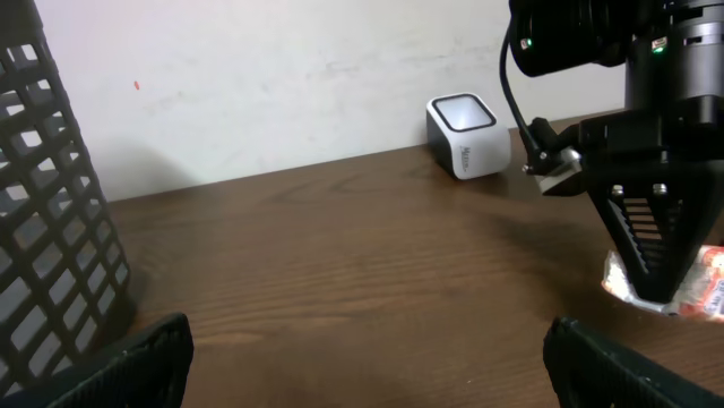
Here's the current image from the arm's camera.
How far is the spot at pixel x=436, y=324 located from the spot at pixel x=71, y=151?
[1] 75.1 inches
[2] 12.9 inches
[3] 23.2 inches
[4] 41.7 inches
2
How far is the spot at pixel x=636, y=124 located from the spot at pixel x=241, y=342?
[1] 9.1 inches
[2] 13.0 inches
2
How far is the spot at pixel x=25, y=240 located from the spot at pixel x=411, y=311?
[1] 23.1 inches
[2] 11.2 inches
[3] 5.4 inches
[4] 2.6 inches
2
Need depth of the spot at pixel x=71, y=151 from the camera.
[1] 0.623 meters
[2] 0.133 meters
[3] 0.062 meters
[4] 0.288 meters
4
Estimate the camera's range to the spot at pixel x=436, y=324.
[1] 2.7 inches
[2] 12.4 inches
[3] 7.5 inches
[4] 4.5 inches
2
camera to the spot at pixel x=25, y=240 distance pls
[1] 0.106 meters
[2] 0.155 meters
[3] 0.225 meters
3
